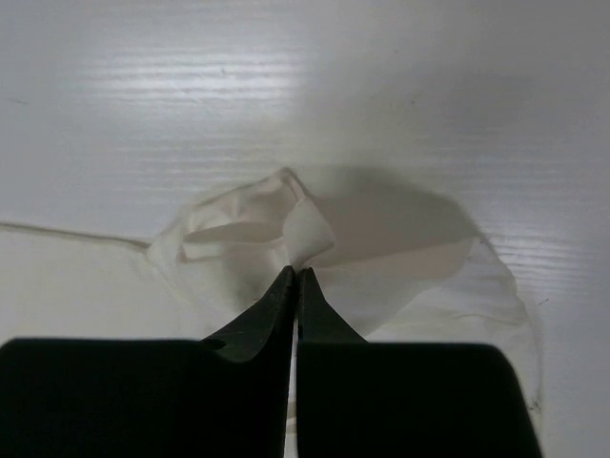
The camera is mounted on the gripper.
(1) In this picture, how far from the camera is the surface at (25, 81)? Answer in a sentence.
Solution: It's 0.175 m away.
(2) Could you estimate how far the surface at (568, 45) is from the camera? Tell me briefly.
Solution: Roughly 0.153 m from the viewpoint.
(3) How much farther from the viewer is the surface at (222, 176) than the surface at (429, 54)? Tell me briefly.
Solution: Looks like 0.031 m.
(4) Tell me the distance from the viewpoint to the surface at (214, 283). Answer in a sentence.
Solution: It's about 0.208 m away.
(5) Pick the nearer of the surface at (576, 402) and the surface at (461, 136). Answer in a sentence.
Solution: I'd say the surface at (461, 136).
